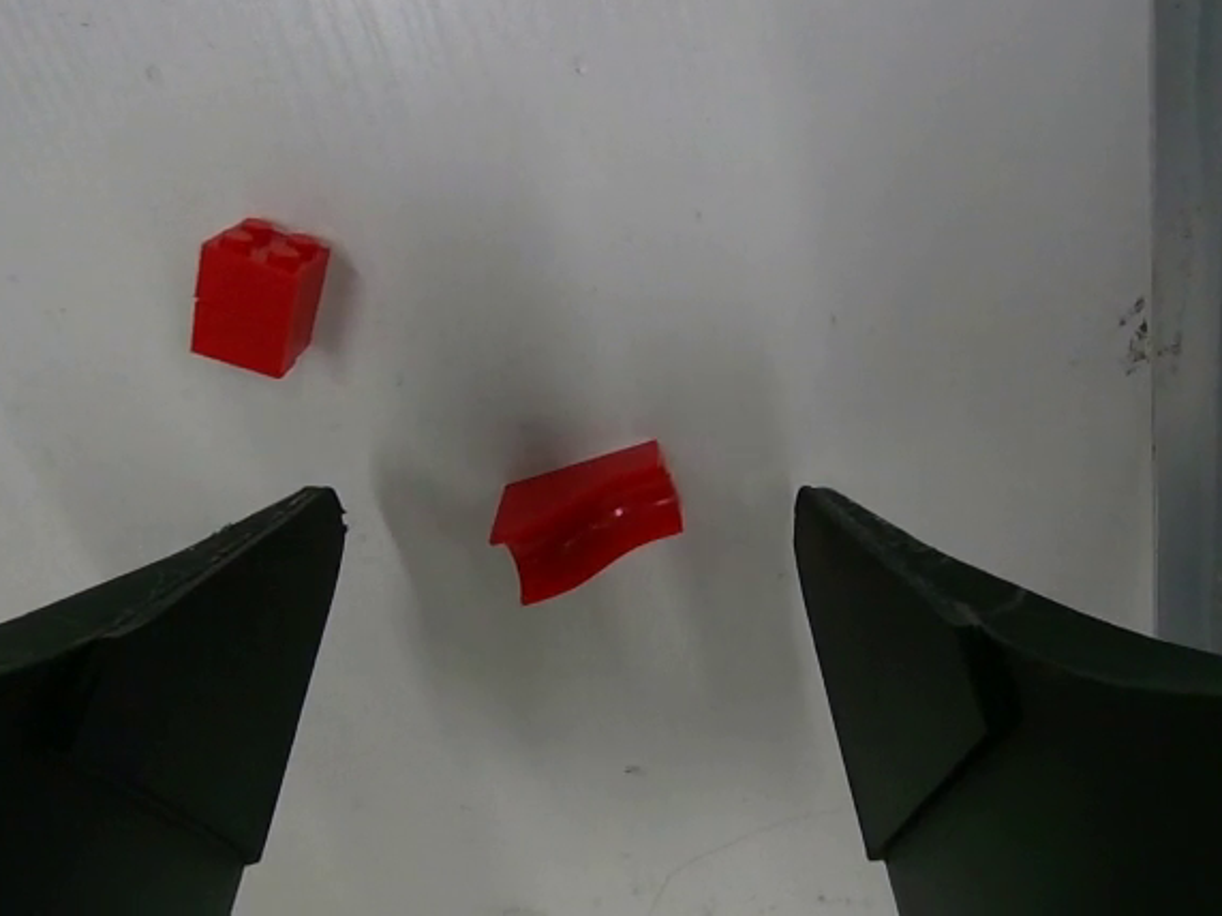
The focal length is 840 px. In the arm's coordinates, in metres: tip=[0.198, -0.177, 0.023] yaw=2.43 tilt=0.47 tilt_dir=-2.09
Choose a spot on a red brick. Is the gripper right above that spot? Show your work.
Red brick: pixel (260, 296)
Where the gripper would land: (565, 493)
Offset right in the picture ≈ -0.048 m
Offset up in the picture ≈ 0.039 m
Picture right, in the arm's axes = (cos(yaw), sin(yaw)) = (cos(2.43), sin(2.43)) = (-0.757, 0.653)
Picture up, in the arm's axes = (-sin(yaw), cos(yaw)) = (-0.653, -0.757)
Move = offset right * picture right + offset up * picture up = -0.048 * (-0.757, 0.653) + 0.039 * (-0.653, -0.757) = (0.011, -0.061) m
Target = tip + move = (0.198, -0.177) + (0.011, -0.061) = (0.209, -0.238) m
Distance to move = sqrt(0.011^2 + (-0.061)^2) = 0.062 m
Lined up (within 0.02 m)? 0.062 >= 0.02, so no
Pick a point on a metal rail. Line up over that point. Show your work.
Metal rail: pixel (1210, 275)
Where the gripper would land: (565, 493)
Offset right in the picture ≈ 0.108 m
Offset up in the picture ≈ 0.040 m
Picture right, in the arm's axes = (cos(yaw), sin(yaw)) = (cos(2.43), sin(2.43)) = (-0.757, 0.653)
Picture up, in the arm's axes = (-sin(yaw), cos(yaw)) = (-0.653, -0.757)
Move = offset right * picture right + offset up * picture up = 0.108 * (-0.757, 0.653) + 0.040 * (-0.653, -0.757) = (-0.108, 0.040) m
Target = tip + move = (0.198, -0.177) + (-0.108, 0.040) = (0.090, -0.137) m
Distance to move = sqrt((-0.108)^2 + 0.040^2) = 0.115 m
Lined up before the move (within 0.02 m)? 0.115 >= 0.02, so no
